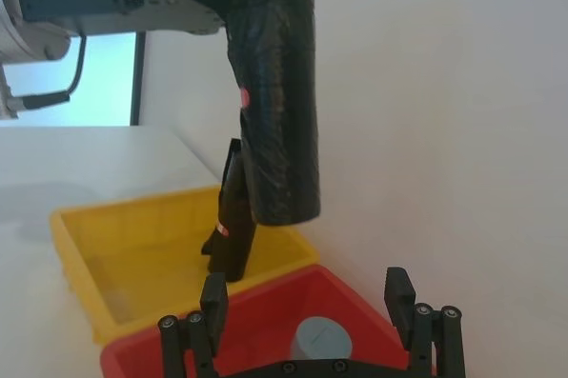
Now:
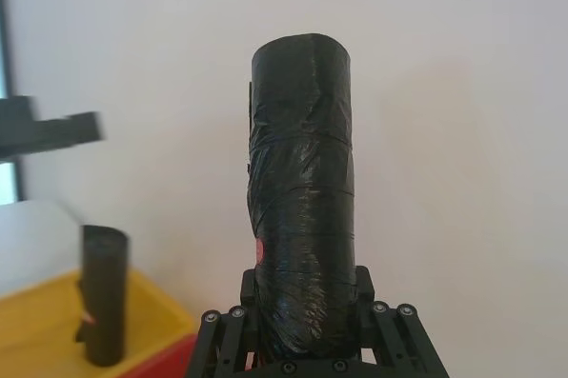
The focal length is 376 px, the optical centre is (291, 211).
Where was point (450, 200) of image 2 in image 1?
out of view
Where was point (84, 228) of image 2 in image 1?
[232, 140]
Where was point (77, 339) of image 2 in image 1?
[203, 251]
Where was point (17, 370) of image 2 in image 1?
[151, 268]
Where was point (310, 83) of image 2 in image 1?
out of view
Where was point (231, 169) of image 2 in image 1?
[385, 100]
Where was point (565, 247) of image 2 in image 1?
out of view
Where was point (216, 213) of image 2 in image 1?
[357, 147]
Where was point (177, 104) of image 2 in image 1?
[333, 28]
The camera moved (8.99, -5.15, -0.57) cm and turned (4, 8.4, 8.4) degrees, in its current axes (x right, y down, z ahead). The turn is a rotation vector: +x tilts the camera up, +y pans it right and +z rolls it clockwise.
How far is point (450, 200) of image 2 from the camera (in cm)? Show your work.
Match in image 1: out of view, so can't triangulate
Depth ≈ 26.1 cm
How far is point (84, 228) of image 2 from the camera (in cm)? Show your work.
Match in image 1: (232, 140)
Lens distortion: small
With the camera's turn undone = (232, 140) rotated by (-4, -8.4, -8.4) degrees = (167, 178)
Disparity in x = 167 - 84 = 83 px
Pixels from centre = 167 - 291 = -124 px
Depth = (focal length * move right - pixels from centre * move ahead) / disparity = (376 * 8.99 - (-124) * (-0.57)) / 83 = (3380.24 - 70.68) / 83 = 3309.56 / 83 = 39.9 cm
